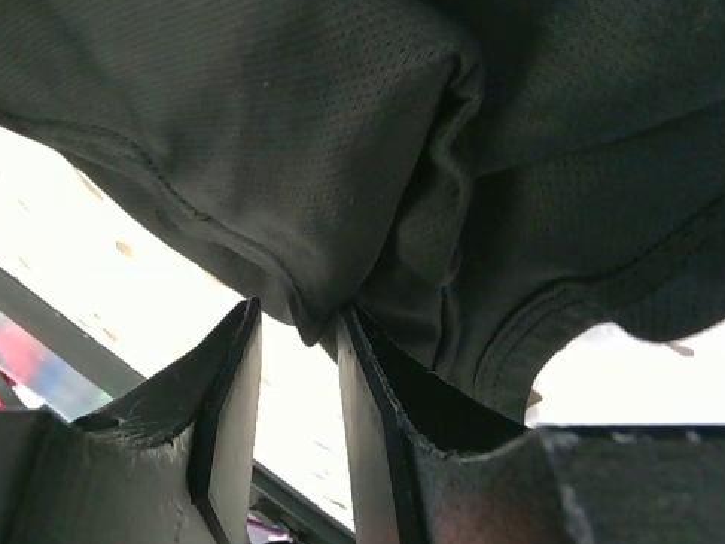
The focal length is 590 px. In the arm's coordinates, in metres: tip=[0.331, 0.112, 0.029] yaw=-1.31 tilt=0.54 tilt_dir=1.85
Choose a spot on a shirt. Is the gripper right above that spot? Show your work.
Shirt: pixel (262, 52)
Spot straight below the gripper: (302, 304)
Error right in the image ≈ -0.012 m
Error up in the image ≈ 0.066 m
Image right, in the arm's axes = (cos(yaw), sin(yaw)) = (cos(-1.31), sin(-1.31)) = (0.258, -0.966)
Image up, in the arm's axes = (-sin(yaw), cos(yaw)) = (0.966, 0.258)
Move = error right * image right + error up * image up = -0.012 * (0.258, -0.966) + 0.066 * (0.966, 0.258) = (0.061, 0.029) m
New position = tip + move = (0.331, 0.112) + (0.061, 0.029) = (0.392, 0.141) m
Length of the move = sqrt(0.061^2 + 0.029^2) = 0.068 m
Lined up (within 0.02 m)? 0.068 >= 0.02, so no
